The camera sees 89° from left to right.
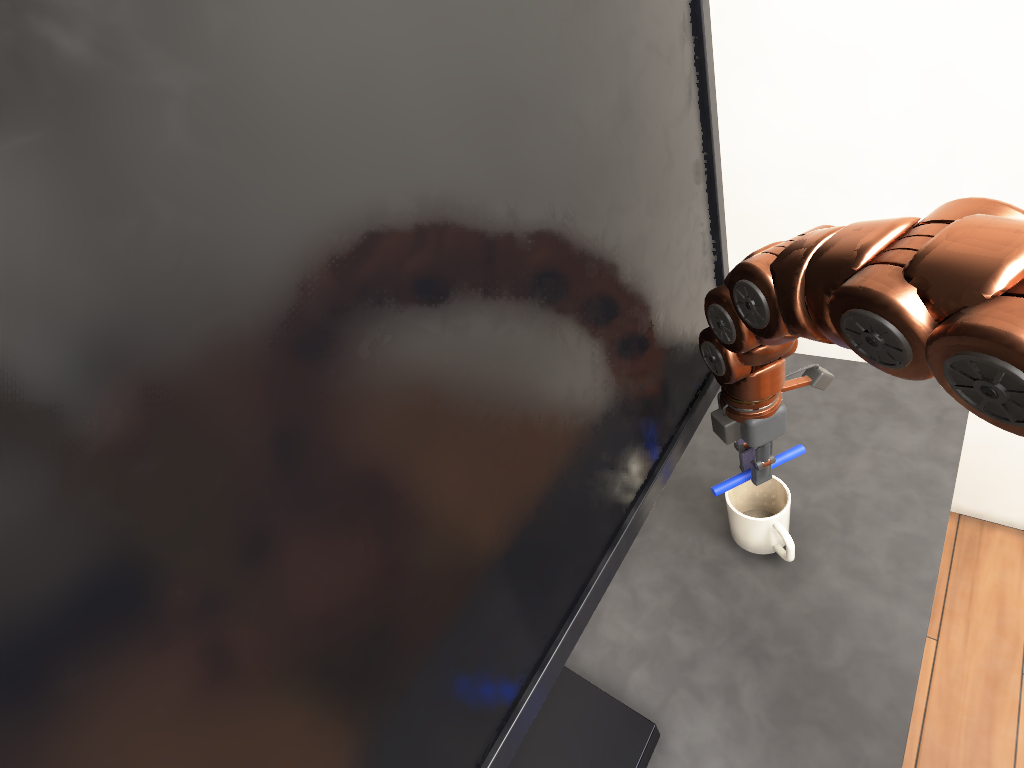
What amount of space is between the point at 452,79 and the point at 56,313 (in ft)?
0.76

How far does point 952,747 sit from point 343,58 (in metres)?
1.52

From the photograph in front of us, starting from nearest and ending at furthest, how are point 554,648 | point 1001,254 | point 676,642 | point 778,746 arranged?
point 1001,254 → point 554,648 → point 778,746 → point 676,642

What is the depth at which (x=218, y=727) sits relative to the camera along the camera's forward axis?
0.870 feet

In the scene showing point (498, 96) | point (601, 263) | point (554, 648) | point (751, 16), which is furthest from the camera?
point (751, 16)

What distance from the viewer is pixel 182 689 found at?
0.812 feet

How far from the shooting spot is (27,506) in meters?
0.19

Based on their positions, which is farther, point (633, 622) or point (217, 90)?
point (633, 622)

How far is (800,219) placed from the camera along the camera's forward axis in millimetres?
1097

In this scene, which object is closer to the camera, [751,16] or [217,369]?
[217,369]

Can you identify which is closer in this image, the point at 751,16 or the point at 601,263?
the point at 601,263

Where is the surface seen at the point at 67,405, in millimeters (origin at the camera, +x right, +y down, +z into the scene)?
(-167, 8, 195)

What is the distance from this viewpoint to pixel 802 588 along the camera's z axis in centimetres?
72.5

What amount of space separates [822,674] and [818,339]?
1.597 feet

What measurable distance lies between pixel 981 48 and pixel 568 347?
0.88 meters

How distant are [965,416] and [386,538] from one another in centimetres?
96.2

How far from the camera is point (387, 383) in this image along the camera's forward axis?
1.005ft

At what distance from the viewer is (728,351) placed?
1.801ft

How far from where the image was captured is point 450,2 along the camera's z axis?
0.954 feet

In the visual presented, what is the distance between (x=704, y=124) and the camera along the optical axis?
1.868ft

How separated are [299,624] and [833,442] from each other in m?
0.89

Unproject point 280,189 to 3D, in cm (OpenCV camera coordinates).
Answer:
(-10.7, -9.0, 23.9)

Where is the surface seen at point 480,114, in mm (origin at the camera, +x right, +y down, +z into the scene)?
(-20, -168, 323)
